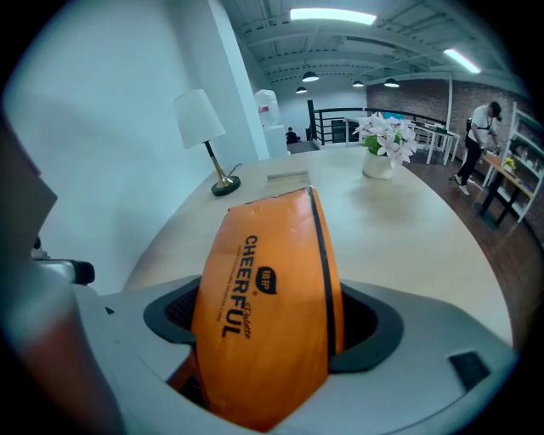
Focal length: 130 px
Seen from the camera, the orange tissue pack located at 268,307 lies at a depth of 64 millimeters.
The camera sees pixel 274,183 at a depth of 305 millimeters.
The range from the camera to pixel 342,149 is 595 millimeters.
Pixel 300,304 lies at roughly 62 millimeters from the camera.
Measured point to point, pixel 367,176 and the orange tissue pack located at 268,307 are 487 millimeters apart.
